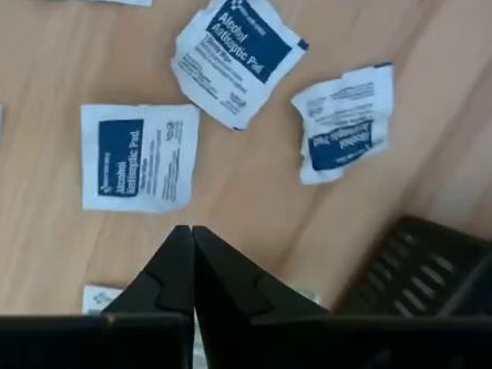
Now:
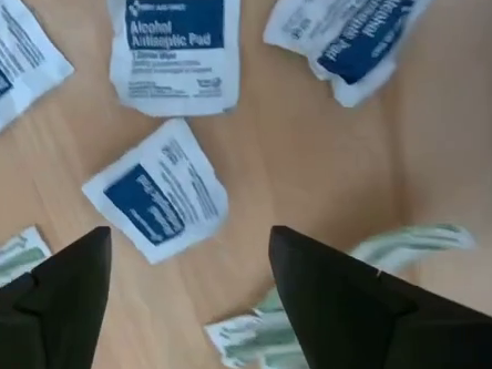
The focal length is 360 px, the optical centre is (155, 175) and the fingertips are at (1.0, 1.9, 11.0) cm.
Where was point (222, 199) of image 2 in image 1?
[185, 193]
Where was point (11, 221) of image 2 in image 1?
out of view
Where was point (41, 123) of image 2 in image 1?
[85, 22]
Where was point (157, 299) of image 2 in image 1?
[63, 240]
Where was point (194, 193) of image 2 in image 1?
[166, 172]
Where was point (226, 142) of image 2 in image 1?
[213, 150]
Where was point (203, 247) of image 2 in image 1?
[134, 219]
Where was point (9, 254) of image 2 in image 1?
out of view
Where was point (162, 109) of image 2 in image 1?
[193, 93]
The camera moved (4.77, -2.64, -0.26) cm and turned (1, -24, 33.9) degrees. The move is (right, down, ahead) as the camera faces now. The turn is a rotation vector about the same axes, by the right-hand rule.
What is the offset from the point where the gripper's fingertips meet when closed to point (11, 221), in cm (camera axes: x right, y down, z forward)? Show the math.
Match in image 1: out of view, so can't triangulate
Depth by eye ≈ 15.7 cm
Right of the camera = (x − centre x) × depth ÷ focal length = (11 − 155) × 15.7 ÷ 360 = -6.3 cm
Down from the camera = (y − centre y) × depth ÷ focal length = (221 − 175) × 15.7 ÷ 360 = 2.0 cm
From the fingertips = (right, down, depth) − fingertips = (-6.3, 2.0, 15.7) − (1.0, 1.9, 11.0) = (-7.3, 0.1, 4.7) cm
Would closing now pinch that exact spot? no
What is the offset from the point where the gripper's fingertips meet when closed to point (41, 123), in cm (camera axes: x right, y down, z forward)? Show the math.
Match in image 1: (85, 22)
Lens distortion: small
With the camera's turn undone = (85, 22) rotated by (-1, 24, -33.9) degrees = (160, 54)
Disparity in x = 160 − 41 = 119 px
Pixels from centre = 160 − 155 = 5 px
Depth = (focal length × move right − pixels from centre × move ahead) ÷ disparity = (360 × 4.77 − 5 × (-0.26)) ÷ 119 = (1717.2 − (-1.3)) ÷ 119 = 1718.5 ÷ 119 = 14.4 cm
Right of the camera = (x − centre x) × depth ÷ focal length = (41 − 155) × 14.4 ÷ 360 = -4.6 cm
Down from the camera = (y − centre y) × depth ÷ focal length = (123 − 175) × 14.4 ÷ 360 = -2.1 cm
From the fingertips = (right, down, depth) − fingertips = (-4.6, -2.1, 14.4) − (1.0, 1.9, 11.0) = (-5.6, -4.0, 3.4) cm
Would closing now pinch that exact spot? no
